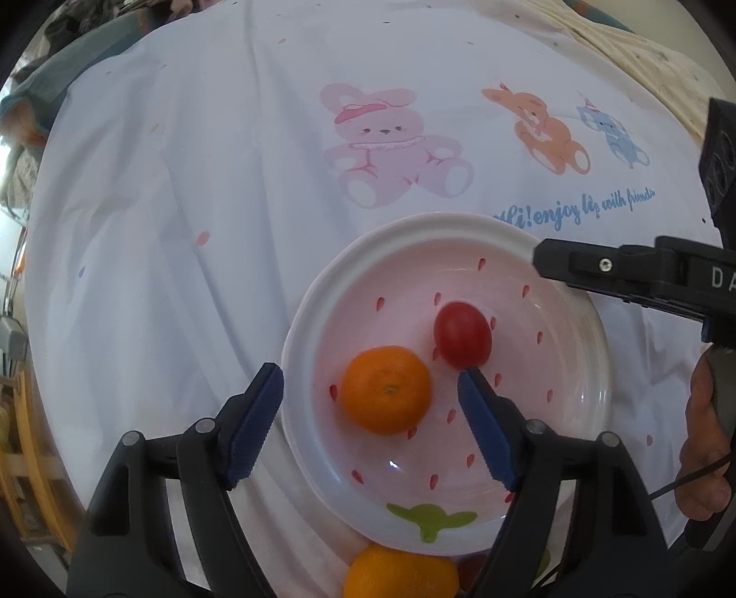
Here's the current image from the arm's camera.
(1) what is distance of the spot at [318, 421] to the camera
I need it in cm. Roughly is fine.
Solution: The depth is 13 centimetres.
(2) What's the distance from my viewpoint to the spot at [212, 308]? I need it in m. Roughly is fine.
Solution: The camera is 0.15 metres from the spot at [212, 308].
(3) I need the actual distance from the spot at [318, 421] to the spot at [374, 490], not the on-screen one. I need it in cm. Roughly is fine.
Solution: It comes to 5 centimetres.
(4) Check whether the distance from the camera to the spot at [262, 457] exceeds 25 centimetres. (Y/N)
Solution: N.
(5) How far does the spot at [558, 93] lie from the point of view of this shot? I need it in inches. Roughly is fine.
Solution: That's 10 inches.
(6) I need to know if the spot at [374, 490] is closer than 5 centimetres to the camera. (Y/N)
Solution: N.
